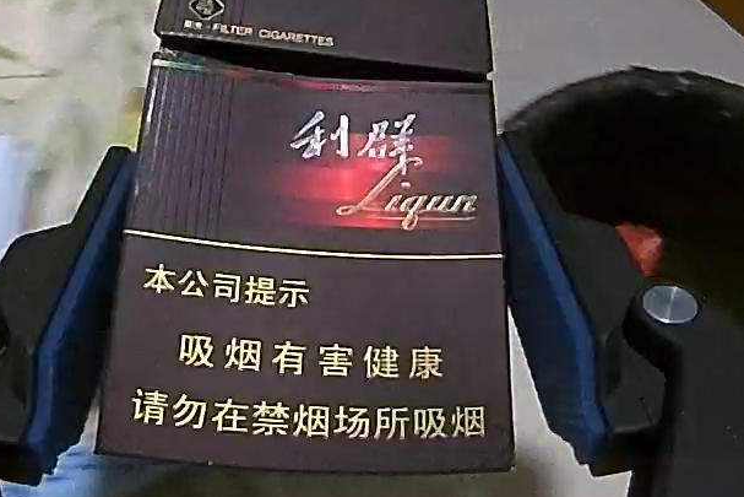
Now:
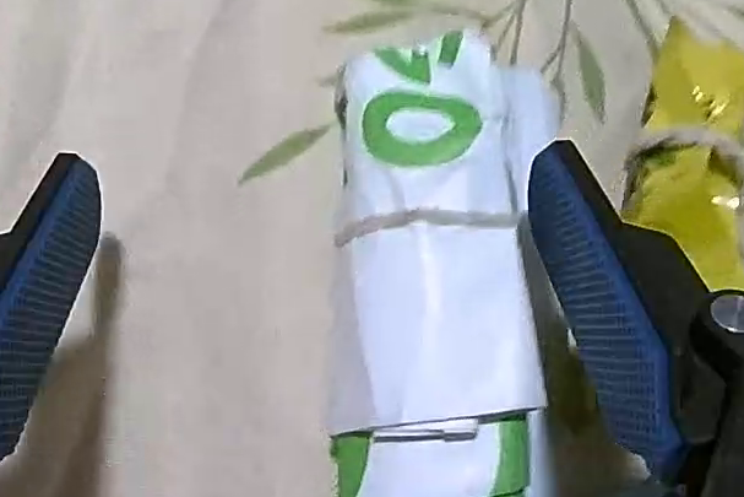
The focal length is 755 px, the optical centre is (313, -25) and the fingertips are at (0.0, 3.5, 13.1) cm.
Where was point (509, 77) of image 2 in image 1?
out of view
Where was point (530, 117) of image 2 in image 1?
out of view
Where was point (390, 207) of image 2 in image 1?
out of view
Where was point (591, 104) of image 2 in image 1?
[77, 167]
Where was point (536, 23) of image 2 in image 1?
[48, 104]
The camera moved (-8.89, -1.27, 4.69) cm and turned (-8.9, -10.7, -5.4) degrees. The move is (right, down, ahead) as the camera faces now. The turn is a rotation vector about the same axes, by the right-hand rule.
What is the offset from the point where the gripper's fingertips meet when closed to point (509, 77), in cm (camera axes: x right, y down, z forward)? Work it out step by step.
In image 1: out of view, so can't triangulate
Estimated depth: about 14.3 cm
Right of the camera = (x - centre x) * depth / focal length = (509 - 313) * 14.3 / 755 = 3.7 cm
Down from the camera = (y - centre y) * depth / focal length = (77 - (-25)) * 14.3 / 755 = 1.9 cm
From the fingertips = (right, down, depth) - fingertips = (3.7, 1.9, 14.3) - (0.0, 3.5, 13.1) = (3.7, -1.6, 1.2) cm
Between the fingers? no
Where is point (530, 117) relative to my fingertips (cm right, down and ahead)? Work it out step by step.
In image 1: out of view, so can't triangulate
Estimated depth: about 13.9 cm
Right of the camera: about 4.2 cm
Down from the camera: about 2.7 cm
From the fingertips = (right, down, depth) - fingertips = (4.2, 2.7, 13.9) - (0.0, 3.5, 13.1) = (4.2, -0.8, 0.8) cm
Between the fingers? maybe
